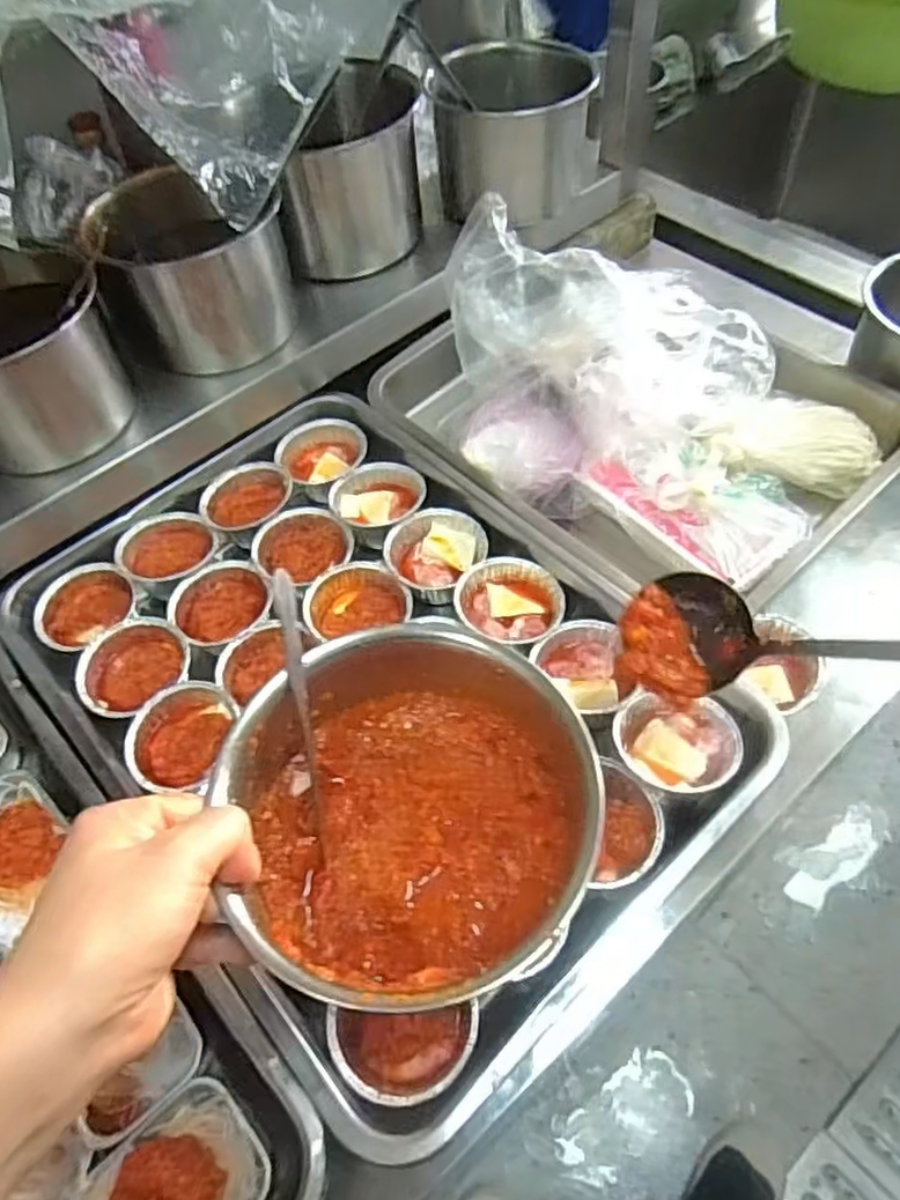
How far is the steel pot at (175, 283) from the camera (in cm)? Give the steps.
Edges: (84, 252), (287, 252)
Actual span ≈ 17.1 cm
Apparent span = 287 - 84 = 203 px
Focal length ≈ 780 px
Depth = focal length · actual span / apparent span = 780 · 17.1 / 203 = 65.7 cm
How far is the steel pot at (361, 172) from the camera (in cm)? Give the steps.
Edges: (350, 60), (353, 281)
Actual span ≈ 20.1 cm
Apparent span = √((353 - 350)² + (281 - 60)²) = 221 px
Depth = focal length · actual span / apparent span = 780 · 20.1 / 221 = 70.9 cm
